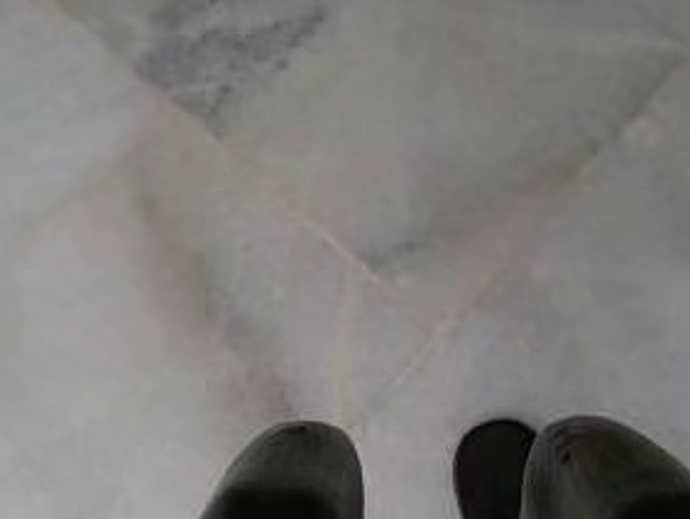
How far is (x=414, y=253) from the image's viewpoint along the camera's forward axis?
68.3 centimetres

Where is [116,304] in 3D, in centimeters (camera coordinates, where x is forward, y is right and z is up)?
(71.1, -16.2, -3.3)

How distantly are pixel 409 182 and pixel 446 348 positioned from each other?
11.6 centimetres

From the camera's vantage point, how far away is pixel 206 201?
710 millimetres

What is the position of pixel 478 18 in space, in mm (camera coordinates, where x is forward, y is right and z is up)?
(698, 91, 162)

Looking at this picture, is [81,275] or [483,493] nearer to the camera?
[483,493]

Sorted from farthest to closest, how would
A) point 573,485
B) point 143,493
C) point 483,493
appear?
point 143,493 → point 483,493 → point 573,485

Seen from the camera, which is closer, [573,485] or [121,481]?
[573,485]

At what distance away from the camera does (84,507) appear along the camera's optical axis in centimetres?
69.7

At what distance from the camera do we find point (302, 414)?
26.84 inches

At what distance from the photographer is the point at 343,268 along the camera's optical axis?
0.689m

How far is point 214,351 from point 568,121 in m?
0.288

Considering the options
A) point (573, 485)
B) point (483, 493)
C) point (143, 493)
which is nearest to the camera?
point (573, 485)

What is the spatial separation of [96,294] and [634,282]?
0.372 m

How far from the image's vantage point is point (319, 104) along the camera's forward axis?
0.707m

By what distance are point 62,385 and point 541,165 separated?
0.368 metres

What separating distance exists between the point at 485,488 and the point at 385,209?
0.201m

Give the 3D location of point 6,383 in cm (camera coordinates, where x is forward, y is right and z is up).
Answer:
(71.7, -24.4, -8.9)

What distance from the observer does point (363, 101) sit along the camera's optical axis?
70.2 centimetres

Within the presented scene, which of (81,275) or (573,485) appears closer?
(573,485)

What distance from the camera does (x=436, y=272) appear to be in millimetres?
679

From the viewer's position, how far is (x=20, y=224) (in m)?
0.729

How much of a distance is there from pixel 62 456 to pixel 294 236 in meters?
0.228
